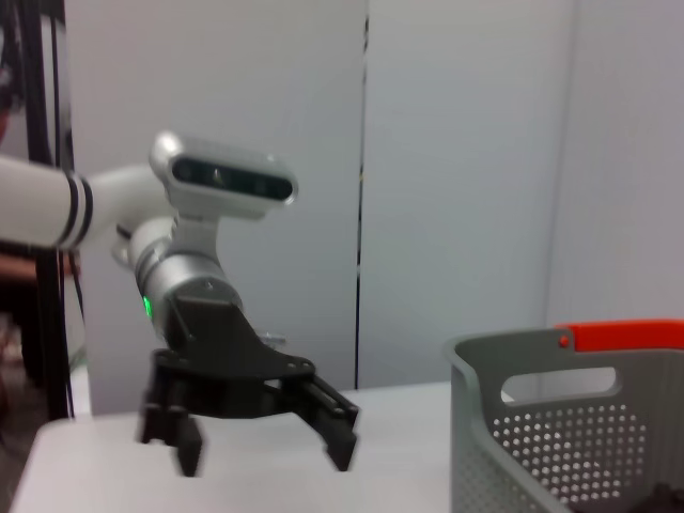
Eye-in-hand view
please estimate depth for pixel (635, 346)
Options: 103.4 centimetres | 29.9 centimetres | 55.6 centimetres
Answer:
55.6 centimetres
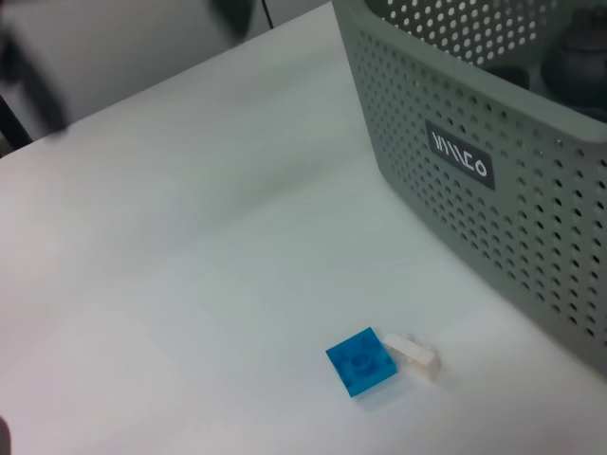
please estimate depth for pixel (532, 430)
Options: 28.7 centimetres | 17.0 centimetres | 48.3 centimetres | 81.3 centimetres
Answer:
28.7 centimetres
